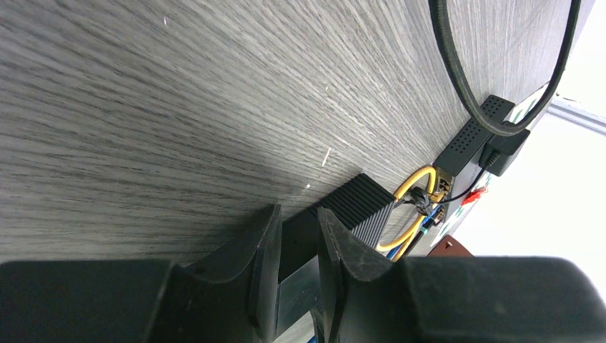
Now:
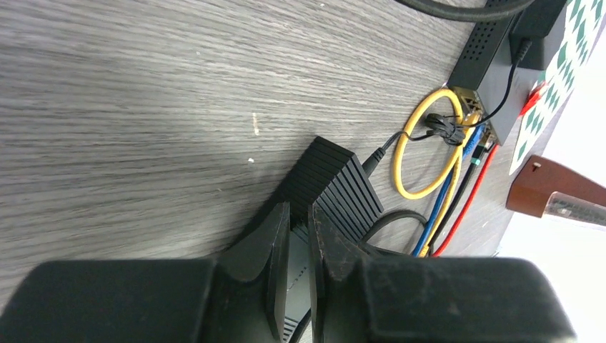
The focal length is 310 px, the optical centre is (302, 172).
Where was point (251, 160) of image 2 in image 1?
[308, 186]
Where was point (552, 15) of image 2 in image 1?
[516, 142]
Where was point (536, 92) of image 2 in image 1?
[479, 191]
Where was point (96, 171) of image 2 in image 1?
[215, 162]
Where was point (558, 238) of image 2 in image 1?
hidden
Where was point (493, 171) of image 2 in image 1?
[424, 240]
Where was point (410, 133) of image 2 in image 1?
[401, 196]
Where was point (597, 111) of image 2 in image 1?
[496, 213]
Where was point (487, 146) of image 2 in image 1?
[435, 220]
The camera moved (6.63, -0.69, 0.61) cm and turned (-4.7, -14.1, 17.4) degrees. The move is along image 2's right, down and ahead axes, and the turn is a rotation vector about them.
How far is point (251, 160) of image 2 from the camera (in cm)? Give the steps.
Same point in image 1: (308, 186)
Lens distortion: small
Without the rotation = (308, 186) rotated by (4.7, 14.1, -17.4) degrees = (385, 146)
Shift in x = 385 - 251 = 134 px
Pixels from centre = 385 - 302 = 83 px
Depth = (focal length * move right - pixels from centre * move ahead) / shift = (310 * 6.63 - 83 * 0.61) / 134 = (2055.3 - 50.63) / 134 = 2004.67 / 134 = 15.0 cm
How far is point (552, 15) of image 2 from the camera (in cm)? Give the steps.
Same point in image 1: (516, 142)
Lens distortion: small
Without the rotation = (516, 142) rotated by (4.7, 14.1, -17.4) degrees = (631, 12)
Shift in x = 631 - 552 = 79 px
Pixels from centre = 631 - 302 = 329 px
Depth = (focal length * move right - pixels from centre * move ahead) / shift = (310 * 6.63 - 329 * 0.61) / 79 = (2055.3 - 200.69) / 79 = 1854.61 / 79 = 23.5 cm
